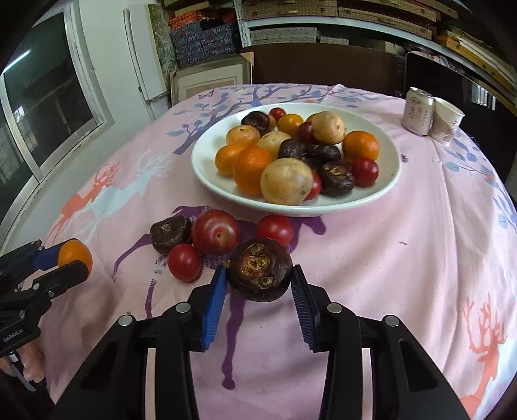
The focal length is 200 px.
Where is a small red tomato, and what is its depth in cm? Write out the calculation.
Position in the image: (277, 228)
Edges: (258, 222), (293, 234)
Span in pixels = √((293 - 258)² + (234 - 222)²) = 37 px
Real span ≈ 3.0 cm
Depth = focal length · real span / span in pixels = 200 · 3.0 / 37 = 16.2 cm
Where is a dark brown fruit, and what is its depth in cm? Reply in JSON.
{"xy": [261, 264], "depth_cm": 11.5}
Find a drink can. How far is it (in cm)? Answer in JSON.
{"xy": [417, 118], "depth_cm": 25.3}
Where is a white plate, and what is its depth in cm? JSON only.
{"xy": [212, 139], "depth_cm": 25.9}
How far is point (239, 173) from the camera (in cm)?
17.6
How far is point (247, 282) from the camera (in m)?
0.11
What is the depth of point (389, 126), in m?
0.29
